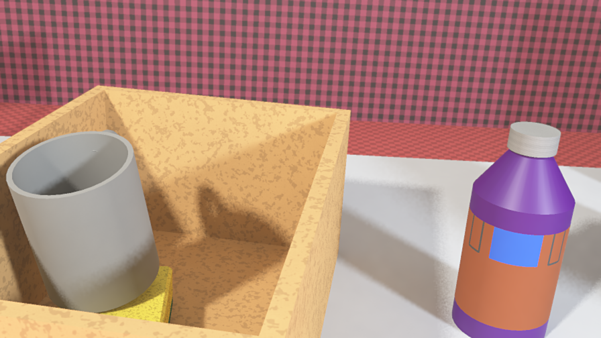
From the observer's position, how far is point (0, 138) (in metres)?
0.751

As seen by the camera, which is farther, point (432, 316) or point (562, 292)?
point (562, 292)

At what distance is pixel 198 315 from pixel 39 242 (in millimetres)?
124

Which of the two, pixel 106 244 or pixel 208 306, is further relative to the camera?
pixel 208 306

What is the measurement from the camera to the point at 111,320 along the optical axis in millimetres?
250

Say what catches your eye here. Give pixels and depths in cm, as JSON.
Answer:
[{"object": "bottle", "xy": [514, 239], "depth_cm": 41.8}, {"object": "mug", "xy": [88, 225], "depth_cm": 36.9}]

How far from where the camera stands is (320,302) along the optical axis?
415 millimetres

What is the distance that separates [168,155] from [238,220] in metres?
0.076

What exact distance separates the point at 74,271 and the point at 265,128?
190mm

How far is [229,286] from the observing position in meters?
0.492

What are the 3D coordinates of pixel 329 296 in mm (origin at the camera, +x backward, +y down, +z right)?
(-493, 92, 21)

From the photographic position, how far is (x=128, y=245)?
15.39 inches

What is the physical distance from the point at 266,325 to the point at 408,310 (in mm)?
249

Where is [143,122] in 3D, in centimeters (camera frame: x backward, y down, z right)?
(-53.2, -3.6, -12.3)

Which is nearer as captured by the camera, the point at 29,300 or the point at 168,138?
the point at 29,300

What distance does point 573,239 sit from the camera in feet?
1.972

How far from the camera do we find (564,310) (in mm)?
493

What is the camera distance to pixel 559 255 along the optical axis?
42.9 cm
